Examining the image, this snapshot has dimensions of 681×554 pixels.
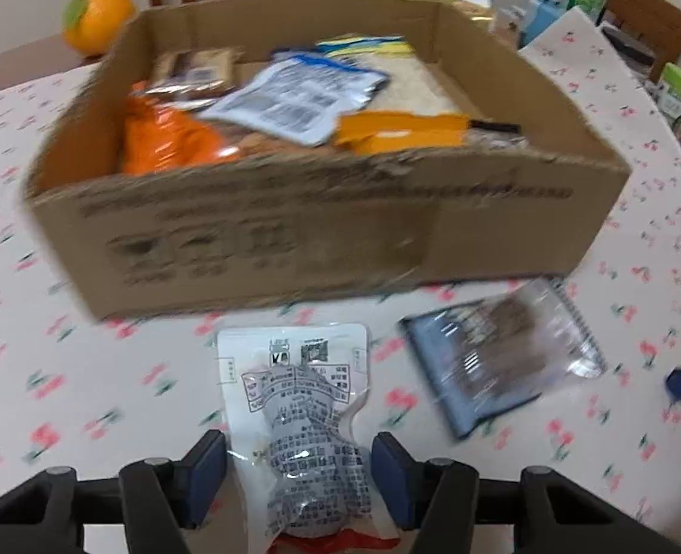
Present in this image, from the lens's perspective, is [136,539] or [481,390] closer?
[136,539]

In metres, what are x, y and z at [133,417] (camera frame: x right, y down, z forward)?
(-0.082, 0.055, 0.158)

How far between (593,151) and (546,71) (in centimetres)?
30.9

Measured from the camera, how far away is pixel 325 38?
33.4cm

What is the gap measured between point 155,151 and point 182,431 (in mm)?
130

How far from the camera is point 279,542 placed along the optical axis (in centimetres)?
12.0

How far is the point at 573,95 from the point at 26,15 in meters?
1.282

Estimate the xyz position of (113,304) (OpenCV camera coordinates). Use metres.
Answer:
(-0.096, 0.010, 0.174)

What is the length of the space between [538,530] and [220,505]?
10.8 centimetres

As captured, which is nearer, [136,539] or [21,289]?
[136,539]

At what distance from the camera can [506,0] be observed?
1133mm

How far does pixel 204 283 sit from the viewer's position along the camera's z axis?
0.177m

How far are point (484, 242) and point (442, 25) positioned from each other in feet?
0.813

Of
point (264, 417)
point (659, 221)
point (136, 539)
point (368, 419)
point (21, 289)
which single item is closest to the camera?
point (136, 539)

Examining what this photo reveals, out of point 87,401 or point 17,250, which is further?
point 17,250

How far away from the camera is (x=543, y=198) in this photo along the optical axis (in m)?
0.172

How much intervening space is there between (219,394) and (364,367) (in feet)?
0.192

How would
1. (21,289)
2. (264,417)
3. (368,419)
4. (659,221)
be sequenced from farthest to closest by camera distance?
1. (659,221)
2. (21,289)
3. (368,419)
4. (264,417)

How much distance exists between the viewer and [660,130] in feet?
1.145

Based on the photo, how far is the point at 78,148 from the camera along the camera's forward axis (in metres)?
0.171

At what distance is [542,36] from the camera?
422mm

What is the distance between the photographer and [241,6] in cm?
30.0

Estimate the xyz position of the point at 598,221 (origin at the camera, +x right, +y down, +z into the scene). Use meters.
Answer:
(0.125, -0.030, 0.191)
